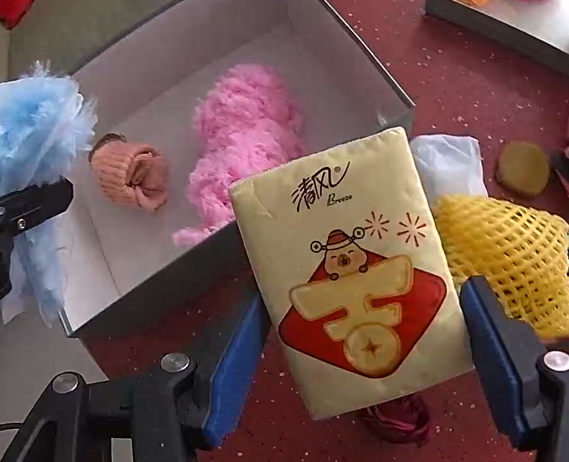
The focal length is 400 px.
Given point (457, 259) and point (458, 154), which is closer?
point (457, 259)

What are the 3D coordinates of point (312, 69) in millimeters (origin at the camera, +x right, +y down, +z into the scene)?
(23, -151, 352)

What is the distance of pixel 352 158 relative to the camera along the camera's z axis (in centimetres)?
10.2

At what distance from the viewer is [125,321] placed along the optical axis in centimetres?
28.0

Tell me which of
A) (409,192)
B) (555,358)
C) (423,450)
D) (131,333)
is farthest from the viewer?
(131,333)

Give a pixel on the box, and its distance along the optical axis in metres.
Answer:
(350, 55), 0.275 metres

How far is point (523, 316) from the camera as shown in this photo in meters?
0.22

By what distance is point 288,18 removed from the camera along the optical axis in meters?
0.37

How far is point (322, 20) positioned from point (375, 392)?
0.911ft

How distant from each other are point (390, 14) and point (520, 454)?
17.40 inches

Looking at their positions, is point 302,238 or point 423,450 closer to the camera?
point 302,238

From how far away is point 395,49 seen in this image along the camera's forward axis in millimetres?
347

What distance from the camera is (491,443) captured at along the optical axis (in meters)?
0.26

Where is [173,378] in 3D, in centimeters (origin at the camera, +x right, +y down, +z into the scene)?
(-2.5, 3.2, 8.1)

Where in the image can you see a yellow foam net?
[511,254]

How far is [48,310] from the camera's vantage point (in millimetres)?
193

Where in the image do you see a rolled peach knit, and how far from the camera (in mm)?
[134, 174], 320 mm

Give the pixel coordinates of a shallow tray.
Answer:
(543, 29)

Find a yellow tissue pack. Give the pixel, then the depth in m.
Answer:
[350,261], 0.102 m

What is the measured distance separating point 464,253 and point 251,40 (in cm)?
29.5

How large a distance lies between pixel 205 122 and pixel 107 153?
98 mm

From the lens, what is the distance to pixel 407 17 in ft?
1.16
